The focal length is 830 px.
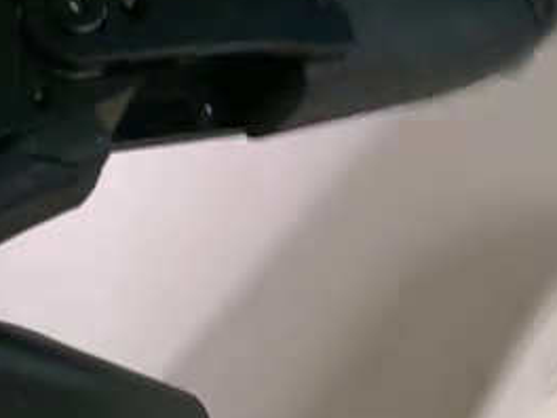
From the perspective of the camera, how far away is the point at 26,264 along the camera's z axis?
43.8 cm

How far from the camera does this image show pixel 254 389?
96.7 centimetres

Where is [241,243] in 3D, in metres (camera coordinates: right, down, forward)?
(-0.035, 0.032, 0.762)

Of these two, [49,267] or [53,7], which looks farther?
[49,267]

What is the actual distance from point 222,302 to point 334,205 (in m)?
0.248

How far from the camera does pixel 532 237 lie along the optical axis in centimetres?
123.1

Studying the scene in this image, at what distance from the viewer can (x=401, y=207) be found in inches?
47.81

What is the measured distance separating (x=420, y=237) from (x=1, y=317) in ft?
2.823

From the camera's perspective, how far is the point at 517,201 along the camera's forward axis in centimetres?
127.0

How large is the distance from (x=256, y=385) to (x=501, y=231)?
0.463 m

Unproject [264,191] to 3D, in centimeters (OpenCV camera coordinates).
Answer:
(-1.4, -1.6, 74.3)

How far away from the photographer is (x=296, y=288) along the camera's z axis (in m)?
0.985

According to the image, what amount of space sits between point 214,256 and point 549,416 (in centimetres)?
53.3

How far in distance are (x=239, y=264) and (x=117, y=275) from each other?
24.6 cm

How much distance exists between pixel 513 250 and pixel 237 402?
48.5cm

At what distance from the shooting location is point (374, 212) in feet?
3.753

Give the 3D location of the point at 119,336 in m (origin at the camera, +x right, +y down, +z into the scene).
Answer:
(-0.119, 0.095, 0.611)

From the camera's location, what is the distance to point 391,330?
1126 mm

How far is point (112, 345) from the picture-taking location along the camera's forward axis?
605 millimetres
